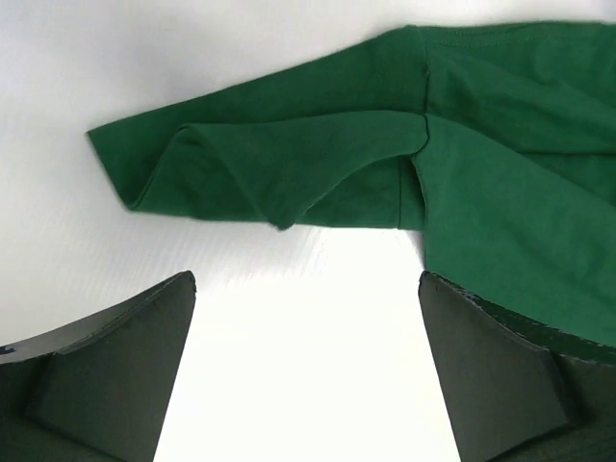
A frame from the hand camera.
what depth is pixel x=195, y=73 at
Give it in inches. ~7.7in
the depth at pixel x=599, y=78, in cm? ~23.7cm
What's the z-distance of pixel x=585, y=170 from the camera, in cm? ~24.9cm
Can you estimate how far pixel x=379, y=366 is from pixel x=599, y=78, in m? ~0.234m
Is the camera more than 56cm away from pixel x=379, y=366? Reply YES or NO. NO
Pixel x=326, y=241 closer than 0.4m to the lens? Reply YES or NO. YES
